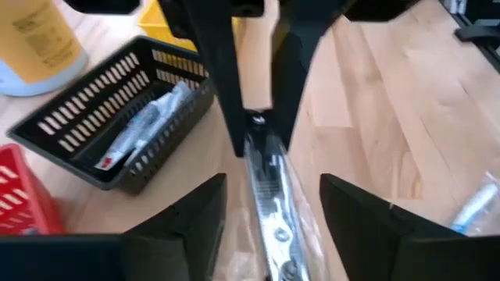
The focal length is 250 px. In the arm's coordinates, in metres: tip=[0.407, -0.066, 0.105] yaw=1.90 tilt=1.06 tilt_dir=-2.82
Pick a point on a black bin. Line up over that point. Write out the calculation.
Black bin: at (70, 131)
Where the gripper would land: (265, 259)
Offset right in the picture: about -0.176 m
Offset up in the picture: about 0.101 m
Picture right, in the arm's axes = (cos(yaw), sin(yaw)) = (cos(1.90), sin(1.90)) = (-0.323, 0.946)
Picture up, in the arm's axes = (-sin(yaw), cos(yaw)) = (-0.946, -0.323)
Move = offset right * picture right + offset up * picture up = -0.176 * (-0.323, 0.946) + 0.101 * (-0.946, -0.323) = (-0.039, -0.199) m
Target = tip + move = (0.407, -0.066) + (-0.039, -0.199) = (0.368, -0.265) m
Distance to move = sqrt((-0.039)^2 + (-0.199)^2) = 0.203 m
Already lined up (within 0.02 m)? 0.203 >= 0.02, so no
